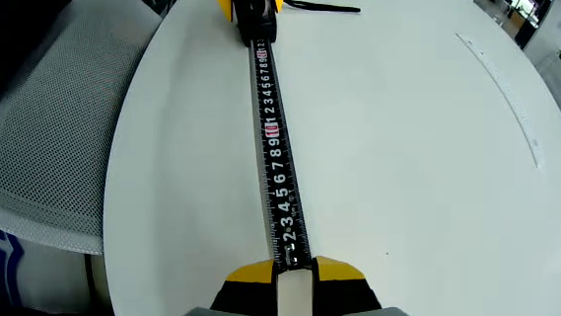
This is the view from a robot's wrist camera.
### At what distance from the camera does the black tape measure at <281, 197> appear?
0.135 m

### How much jaw opening does the black tape measure at <281, 197> require?
0.023 m

